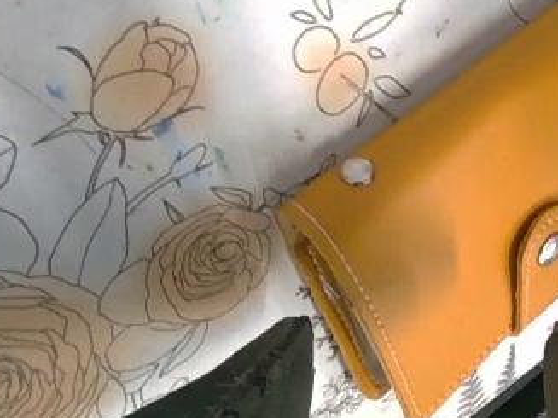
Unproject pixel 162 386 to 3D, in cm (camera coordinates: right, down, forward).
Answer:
(-2.2, 3.6, 15.4)

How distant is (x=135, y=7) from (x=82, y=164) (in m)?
0.026

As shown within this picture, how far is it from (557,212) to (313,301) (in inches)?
2.46

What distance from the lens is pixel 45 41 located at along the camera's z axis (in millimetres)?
112

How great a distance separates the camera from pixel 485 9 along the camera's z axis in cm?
15.5

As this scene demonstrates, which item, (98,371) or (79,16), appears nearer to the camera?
(79,16)

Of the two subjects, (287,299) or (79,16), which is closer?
(79,16)

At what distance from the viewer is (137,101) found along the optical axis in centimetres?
12.3

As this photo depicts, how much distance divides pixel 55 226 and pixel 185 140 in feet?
0.081

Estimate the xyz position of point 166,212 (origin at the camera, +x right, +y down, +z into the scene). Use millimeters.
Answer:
(-19, 1, 135)

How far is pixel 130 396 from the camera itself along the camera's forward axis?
0.150m

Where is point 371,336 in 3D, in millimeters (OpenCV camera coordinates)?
(20, 27, 154)

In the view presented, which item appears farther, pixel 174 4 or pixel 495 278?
pixel 495 278

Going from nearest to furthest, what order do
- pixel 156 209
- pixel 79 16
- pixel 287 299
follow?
pixel 79 16 < pixel 156 209 < pixel 287 299

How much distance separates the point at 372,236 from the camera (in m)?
0.140

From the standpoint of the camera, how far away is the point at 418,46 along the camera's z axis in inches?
5.88

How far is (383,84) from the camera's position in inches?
5.86

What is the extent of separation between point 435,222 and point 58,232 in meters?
0.070

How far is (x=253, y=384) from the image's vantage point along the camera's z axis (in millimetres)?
106

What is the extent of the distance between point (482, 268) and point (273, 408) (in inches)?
2.94

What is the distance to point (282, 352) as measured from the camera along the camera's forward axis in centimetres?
12.1

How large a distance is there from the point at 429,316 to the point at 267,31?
0.072 metres

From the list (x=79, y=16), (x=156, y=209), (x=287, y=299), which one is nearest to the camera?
(x=79, y=16)
